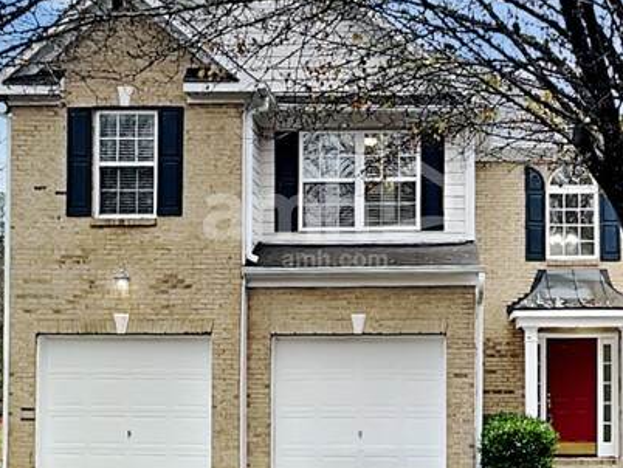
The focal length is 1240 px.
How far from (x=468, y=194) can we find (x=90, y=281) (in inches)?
220

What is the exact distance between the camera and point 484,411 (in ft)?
68.1

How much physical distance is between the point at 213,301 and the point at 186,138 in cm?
230

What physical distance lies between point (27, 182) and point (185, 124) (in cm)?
240

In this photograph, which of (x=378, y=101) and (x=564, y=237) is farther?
(x=564, y=237)

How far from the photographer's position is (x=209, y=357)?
1737cm

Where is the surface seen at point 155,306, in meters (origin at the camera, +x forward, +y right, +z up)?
(17.30, -2.16, -1.00)

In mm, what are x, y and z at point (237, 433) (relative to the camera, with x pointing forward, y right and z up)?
(17163, -1013, -2742)

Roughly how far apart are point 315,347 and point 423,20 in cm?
804

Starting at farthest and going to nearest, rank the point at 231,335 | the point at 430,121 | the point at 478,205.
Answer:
the point at 478,205 > the point at 231,335 > the point at 430,121

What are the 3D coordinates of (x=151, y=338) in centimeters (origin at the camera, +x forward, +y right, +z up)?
(1746, -225, -146)

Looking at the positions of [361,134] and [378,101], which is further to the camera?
[361,134]

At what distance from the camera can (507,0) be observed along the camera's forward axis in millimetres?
10386

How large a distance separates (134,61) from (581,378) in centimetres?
951

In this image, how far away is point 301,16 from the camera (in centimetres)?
1205

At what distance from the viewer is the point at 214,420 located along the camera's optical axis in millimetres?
17182

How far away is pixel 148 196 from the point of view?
17.4m

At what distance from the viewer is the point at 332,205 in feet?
60.6

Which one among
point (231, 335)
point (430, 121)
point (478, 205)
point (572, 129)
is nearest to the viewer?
point (572, 129)

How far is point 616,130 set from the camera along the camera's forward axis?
399 inches

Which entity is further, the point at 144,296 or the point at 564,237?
the point at 564,237

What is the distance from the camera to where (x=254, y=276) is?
1731 centimetres

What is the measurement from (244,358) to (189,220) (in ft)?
6.77
